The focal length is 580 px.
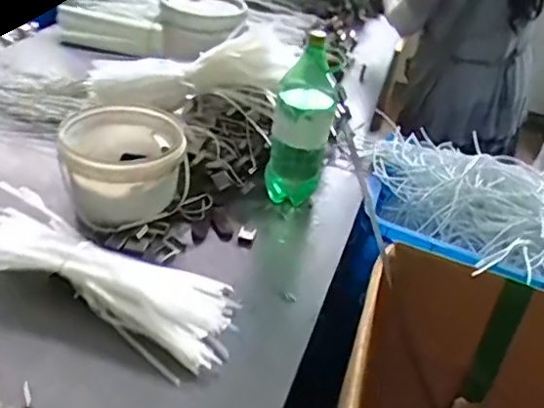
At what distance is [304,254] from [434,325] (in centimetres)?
29.8

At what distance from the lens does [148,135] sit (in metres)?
1.129

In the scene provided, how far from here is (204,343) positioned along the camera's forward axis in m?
0.805

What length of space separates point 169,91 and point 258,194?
0.366 m

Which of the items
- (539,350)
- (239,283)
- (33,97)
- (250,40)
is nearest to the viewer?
(239,283)

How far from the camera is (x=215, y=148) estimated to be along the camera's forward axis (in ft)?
3.734

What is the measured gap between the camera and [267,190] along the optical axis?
1.142 meters

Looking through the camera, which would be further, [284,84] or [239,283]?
[284,84]

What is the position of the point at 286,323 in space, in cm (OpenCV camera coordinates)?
(2.3, 18.4, 88.7)

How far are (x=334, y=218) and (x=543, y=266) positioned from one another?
0.443 metres

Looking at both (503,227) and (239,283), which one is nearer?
(239,283)

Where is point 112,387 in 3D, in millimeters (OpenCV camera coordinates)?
(-206, 238, 745)

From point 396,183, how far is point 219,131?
1.406 ft

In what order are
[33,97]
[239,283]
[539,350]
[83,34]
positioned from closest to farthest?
[239,283], [539,350], [33,97], [83,34]

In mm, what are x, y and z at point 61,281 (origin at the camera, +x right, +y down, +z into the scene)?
(-309, 114, 842)

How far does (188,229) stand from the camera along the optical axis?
1043 mm

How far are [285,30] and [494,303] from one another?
4.650 ft

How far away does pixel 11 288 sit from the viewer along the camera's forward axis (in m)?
0.835

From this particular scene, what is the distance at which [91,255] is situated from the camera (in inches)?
33.38

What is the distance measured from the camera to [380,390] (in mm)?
1222

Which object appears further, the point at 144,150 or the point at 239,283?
the point at 144,150

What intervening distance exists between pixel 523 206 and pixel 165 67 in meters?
0.838

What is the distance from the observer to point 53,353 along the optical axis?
74.2 centimetres
